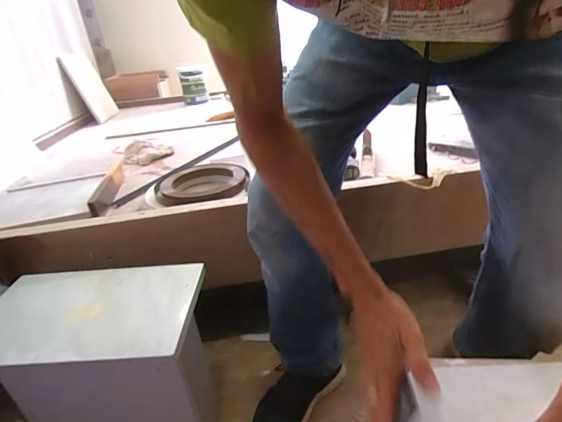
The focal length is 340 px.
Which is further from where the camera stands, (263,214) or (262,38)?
(263,214)

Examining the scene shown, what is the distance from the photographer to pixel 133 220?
0.711m

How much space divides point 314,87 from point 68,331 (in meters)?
0.511

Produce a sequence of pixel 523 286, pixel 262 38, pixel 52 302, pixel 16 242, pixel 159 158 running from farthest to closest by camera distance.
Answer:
pixel 159 158, pixel 16 242, pixel 52 302, pixel 523 286, pixel 262 38

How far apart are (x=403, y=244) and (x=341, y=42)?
48.7 cm

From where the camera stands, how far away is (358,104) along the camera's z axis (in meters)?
0.493

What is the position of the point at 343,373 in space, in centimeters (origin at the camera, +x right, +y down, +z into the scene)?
(14.2, 36.7, 77.4)

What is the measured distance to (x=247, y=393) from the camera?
0.772 m

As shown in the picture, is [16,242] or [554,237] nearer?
[554,237]

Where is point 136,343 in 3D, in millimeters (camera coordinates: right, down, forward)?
(-203, 187, 481)

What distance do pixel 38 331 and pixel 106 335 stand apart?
0.344ft

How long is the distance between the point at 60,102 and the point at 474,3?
241.4 cm

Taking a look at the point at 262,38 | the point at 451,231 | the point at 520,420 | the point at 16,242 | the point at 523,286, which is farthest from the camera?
the point at 451,231

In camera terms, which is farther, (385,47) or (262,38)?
(385,47)

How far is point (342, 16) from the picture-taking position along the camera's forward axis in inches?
11.36

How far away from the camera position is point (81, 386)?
503 mm

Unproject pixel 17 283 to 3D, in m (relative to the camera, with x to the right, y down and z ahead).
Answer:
(-0.485, 0.133, 0.630)

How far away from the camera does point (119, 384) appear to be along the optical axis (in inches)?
21.25

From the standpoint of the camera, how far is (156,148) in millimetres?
1320

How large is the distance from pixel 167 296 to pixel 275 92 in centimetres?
37.6

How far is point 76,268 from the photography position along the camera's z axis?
0.702 m

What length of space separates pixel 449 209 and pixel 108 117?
87.81 inches

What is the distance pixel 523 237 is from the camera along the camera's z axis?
41.5cm
